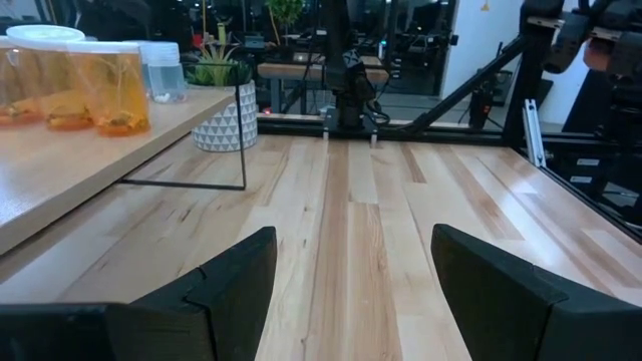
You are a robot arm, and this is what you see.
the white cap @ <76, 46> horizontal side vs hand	left
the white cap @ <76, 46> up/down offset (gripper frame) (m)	0.069 up
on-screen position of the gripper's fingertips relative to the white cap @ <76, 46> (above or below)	below
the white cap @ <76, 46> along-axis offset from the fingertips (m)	0.147
